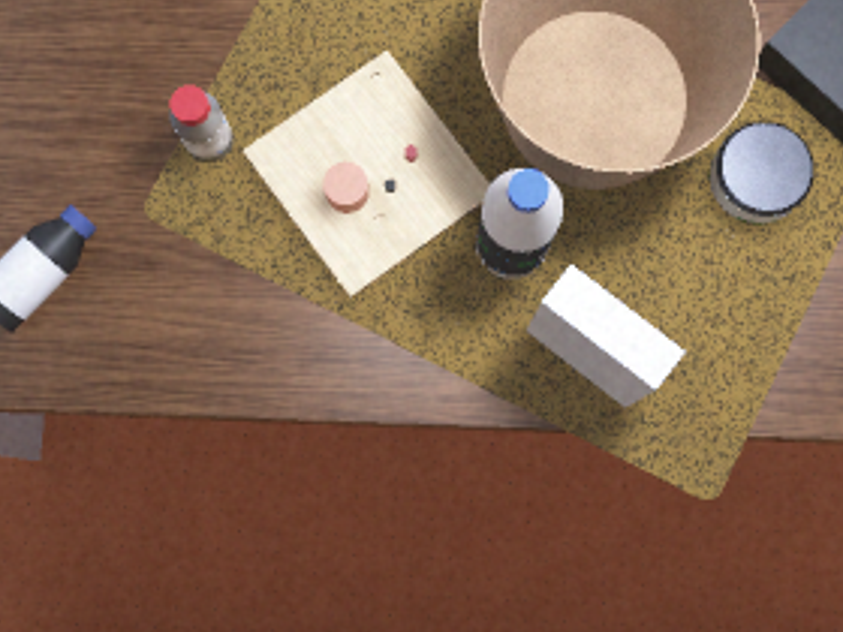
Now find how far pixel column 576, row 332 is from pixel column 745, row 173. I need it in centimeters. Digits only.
24
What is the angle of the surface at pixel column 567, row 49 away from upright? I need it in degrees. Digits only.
90
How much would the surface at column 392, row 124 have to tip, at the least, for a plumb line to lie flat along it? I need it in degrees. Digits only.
90
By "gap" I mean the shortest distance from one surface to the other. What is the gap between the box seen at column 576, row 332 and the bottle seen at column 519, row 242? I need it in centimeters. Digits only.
3
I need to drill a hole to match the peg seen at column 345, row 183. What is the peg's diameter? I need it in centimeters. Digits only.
4
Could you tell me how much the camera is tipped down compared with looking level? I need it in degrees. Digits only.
80
